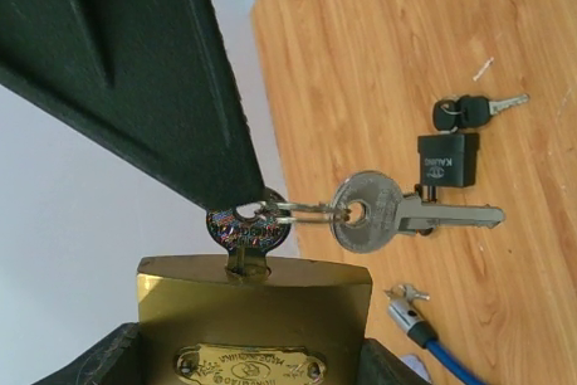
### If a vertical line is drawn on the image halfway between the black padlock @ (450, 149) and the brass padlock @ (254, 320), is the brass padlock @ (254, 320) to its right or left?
left

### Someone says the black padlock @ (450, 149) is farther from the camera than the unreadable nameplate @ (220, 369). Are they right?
yes

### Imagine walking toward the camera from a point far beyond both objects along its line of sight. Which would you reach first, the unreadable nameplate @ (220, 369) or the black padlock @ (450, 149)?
the black padlock

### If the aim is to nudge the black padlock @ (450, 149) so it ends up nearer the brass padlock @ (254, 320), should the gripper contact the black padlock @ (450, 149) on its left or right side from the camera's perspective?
right

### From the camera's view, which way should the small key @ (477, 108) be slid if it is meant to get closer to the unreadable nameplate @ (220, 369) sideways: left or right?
left

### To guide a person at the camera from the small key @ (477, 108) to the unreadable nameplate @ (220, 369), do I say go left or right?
left

